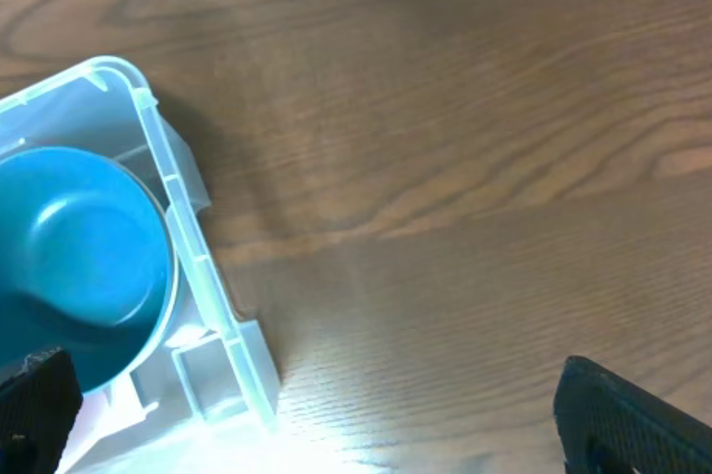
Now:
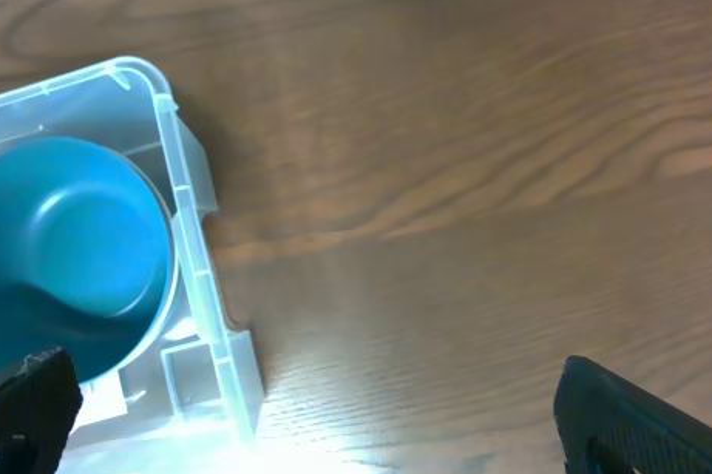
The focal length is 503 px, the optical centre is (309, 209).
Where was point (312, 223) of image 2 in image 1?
[312, 223]
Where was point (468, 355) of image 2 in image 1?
[468, 355]
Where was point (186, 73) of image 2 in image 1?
[183, 74]
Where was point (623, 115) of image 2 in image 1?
[621, 114]
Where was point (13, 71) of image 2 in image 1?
[11, 72]
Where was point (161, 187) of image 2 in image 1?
[154, 188]
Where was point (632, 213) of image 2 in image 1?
[631, 213]
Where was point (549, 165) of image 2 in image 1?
[548, 165]
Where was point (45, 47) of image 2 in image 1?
[43, 47]
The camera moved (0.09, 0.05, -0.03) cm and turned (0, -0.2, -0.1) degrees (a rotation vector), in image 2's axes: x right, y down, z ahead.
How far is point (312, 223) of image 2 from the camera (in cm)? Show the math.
In image 1: (312, 223)
Lens distortion: small
Without the rotation = (312, 223) rotated by (0, 0.2, 0.1) degrees = (314, 223)
Parallax in x = 314 - 312 = 2 px, too small to triangulate
Depth ≈ 41.6 cm
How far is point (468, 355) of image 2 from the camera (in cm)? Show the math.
In image 1: (468, 355)
Lens distortion: small
Without the rotation = (468, 355) rotated by (0, 0.2, 0.1) degrees = (470, 355)
Parallax in x = 470 - 468 = 2 px, too small to triangulate
Depth ≈ 39.6 cm
